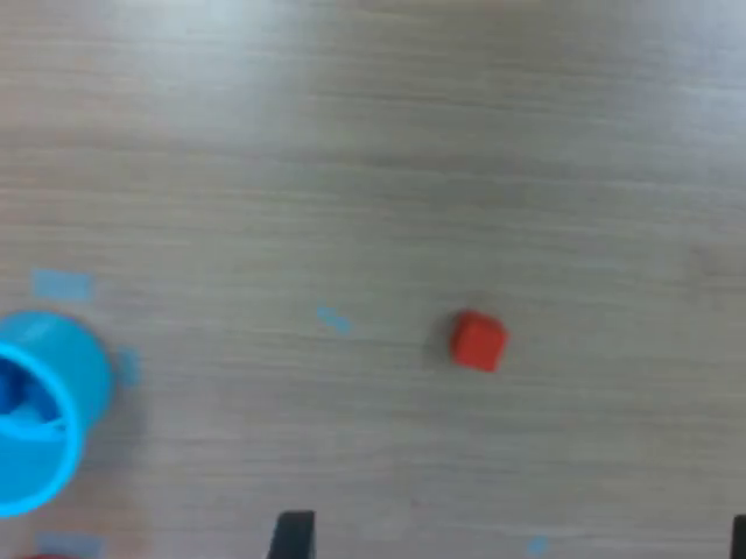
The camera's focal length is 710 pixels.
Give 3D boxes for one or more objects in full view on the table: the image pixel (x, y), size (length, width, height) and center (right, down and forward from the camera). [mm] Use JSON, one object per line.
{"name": "red cube", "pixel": [478, 341], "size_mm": [29, 28, 27], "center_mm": [61, 34, 421]}

